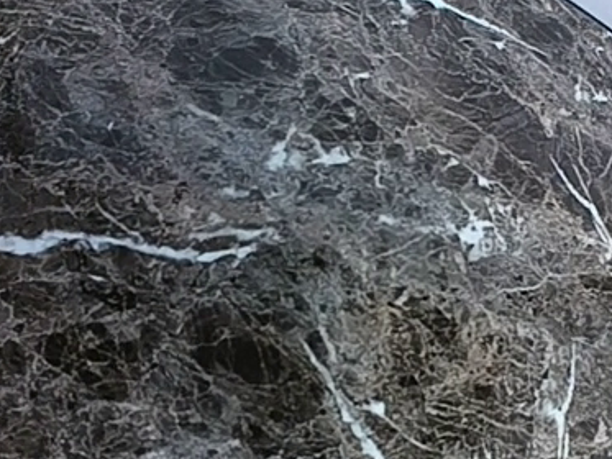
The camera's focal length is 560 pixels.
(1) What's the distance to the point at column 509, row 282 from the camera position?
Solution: 30.2 centimeters
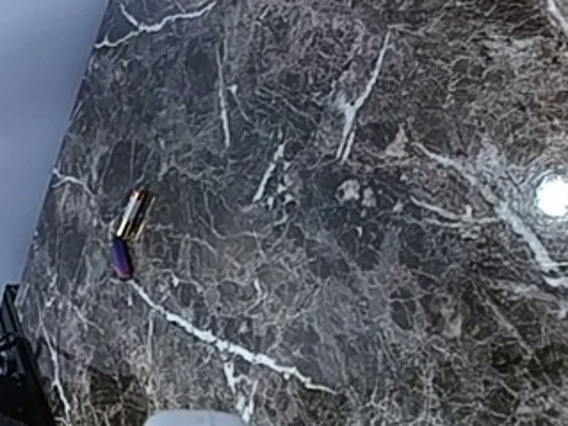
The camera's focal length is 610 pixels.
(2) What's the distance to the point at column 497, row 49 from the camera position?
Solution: 24.9 centimeters
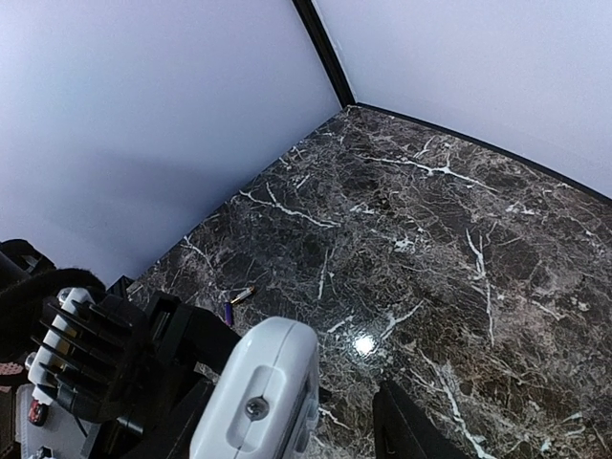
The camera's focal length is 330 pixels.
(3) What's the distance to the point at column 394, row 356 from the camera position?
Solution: 35.7 centimeters
